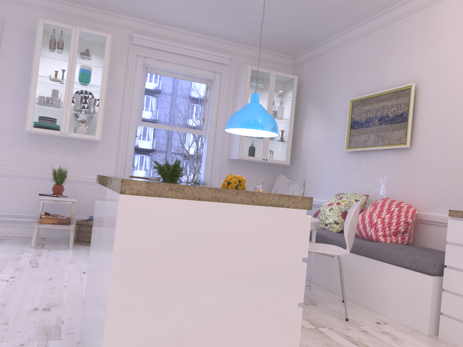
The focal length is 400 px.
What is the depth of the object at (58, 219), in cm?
438.1
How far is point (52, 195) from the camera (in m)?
4.580
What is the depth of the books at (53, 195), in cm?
458.3
